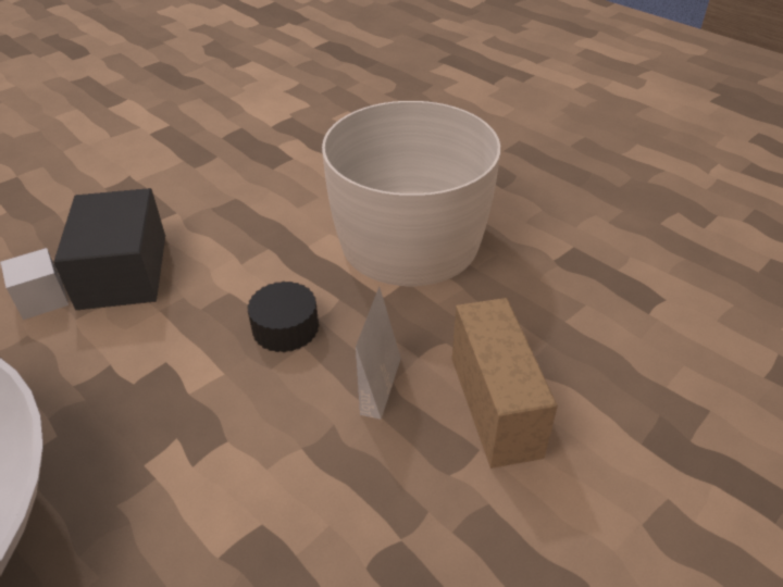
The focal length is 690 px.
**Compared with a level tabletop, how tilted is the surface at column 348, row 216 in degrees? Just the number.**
86

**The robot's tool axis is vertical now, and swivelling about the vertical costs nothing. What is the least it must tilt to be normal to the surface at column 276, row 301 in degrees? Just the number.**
0

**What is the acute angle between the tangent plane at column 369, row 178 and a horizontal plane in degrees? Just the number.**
82

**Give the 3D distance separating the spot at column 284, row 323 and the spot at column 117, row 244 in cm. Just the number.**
11

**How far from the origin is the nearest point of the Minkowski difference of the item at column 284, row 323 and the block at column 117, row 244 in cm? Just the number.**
6

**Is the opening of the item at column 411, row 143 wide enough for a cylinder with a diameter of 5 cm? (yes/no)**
Yes

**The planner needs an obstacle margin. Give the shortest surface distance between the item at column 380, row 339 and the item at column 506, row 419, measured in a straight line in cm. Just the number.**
3

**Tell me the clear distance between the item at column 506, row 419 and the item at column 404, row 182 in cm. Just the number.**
6

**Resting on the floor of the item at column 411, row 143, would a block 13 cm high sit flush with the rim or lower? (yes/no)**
No

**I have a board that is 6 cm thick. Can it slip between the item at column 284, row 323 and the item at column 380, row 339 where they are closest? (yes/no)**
No

